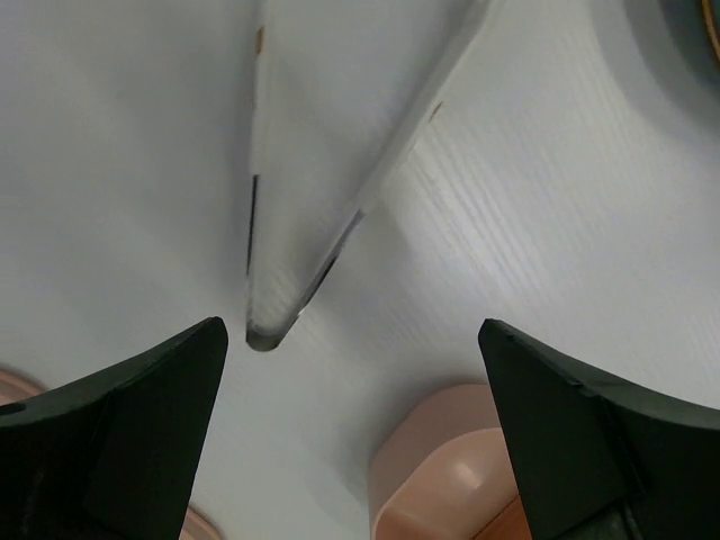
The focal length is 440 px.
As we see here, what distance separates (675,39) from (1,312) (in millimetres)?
316

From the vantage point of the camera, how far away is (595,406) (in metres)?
0.081

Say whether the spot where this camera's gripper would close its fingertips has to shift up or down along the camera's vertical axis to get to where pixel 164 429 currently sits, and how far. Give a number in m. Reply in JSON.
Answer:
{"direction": "down", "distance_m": 0.017}

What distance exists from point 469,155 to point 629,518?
0.150 m

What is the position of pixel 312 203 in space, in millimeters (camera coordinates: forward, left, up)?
(192, 22, 31)

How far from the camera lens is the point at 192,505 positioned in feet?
0.786

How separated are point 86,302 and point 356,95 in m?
0.152

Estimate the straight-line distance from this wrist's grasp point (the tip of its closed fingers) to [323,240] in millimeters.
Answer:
61

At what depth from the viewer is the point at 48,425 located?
6.5 cm

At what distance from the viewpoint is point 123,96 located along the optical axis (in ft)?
0.568

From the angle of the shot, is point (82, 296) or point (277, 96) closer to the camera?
point (277, 96)

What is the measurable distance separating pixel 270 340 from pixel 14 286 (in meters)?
0.116

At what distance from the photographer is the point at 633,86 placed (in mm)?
185

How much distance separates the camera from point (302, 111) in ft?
0.590

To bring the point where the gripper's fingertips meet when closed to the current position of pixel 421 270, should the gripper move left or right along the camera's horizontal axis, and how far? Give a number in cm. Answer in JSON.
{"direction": "right", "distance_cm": 3.0}

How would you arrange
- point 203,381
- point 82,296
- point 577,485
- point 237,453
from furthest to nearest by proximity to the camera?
point 237,453 → point 82,296 → point 203,381 → point 577,485

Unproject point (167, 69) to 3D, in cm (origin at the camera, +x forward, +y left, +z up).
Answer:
(17.1, 7.7, 8.1)

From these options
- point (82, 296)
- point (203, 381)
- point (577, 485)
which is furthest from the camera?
point (82, 296)

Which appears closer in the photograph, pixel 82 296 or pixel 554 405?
pixel 554 405

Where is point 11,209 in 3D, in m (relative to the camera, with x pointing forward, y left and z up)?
(0.184, 0.148, 0.027)

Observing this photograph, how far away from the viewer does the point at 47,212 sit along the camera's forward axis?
0.185 meters

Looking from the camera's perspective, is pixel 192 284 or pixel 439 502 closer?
pixel 192 284

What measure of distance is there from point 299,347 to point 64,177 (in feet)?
0.410

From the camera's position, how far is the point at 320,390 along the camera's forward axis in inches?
8.73

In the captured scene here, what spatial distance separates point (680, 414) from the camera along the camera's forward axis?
72mm

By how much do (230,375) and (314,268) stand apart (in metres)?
0.069

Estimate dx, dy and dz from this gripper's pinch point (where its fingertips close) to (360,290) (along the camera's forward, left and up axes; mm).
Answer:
(57, -1, 11)
